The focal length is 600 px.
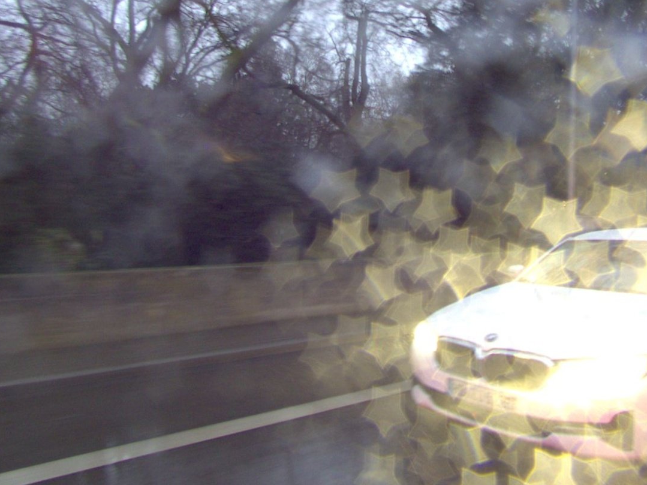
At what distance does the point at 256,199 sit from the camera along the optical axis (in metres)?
9.17

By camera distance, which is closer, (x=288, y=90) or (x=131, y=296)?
(x=131, y=296)

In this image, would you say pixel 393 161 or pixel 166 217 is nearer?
pixel 166 217

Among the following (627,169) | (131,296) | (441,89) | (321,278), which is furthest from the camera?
(627,169)

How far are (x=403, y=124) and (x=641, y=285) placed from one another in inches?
250

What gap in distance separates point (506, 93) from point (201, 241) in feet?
26.5

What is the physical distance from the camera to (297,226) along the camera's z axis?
9.62m

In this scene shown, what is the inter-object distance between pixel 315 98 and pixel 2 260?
61.2ft

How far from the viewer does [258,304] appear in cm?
787

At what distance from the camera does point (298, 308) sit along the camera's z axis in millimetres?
8272

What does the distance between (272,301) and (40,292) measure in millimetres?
2853

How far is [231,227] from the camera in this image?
29.9ft

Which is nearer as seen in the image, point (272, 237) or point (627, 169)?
point (272, 237)

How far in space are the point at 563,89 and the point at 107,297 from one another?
13.0 meters

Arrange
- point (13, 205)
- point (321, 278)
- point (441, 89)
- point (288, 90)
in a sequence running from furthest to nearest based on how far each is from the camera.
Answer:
point (288, 90) > point (441, 89) > point (321, 278) > point (13, 205)

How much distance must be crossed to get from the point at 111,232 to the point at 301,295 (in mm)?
3165

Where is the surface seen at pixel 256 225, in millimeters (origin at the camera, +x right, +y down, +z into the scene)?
(-1034, -249, 9249)

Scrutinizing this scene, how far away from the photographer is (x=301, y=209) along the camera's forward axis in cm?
996

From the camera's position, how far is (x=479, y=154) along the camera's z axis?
12362mm

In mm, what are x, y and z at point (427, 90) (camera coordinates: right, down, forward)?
(2164, -3049, 12221)

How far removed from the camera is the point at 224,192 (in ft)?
29.6

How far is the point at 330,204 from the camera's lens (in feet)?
32.9

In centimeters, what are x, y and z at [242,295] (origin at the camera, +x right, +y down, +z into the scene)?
(-102, 65, 767)
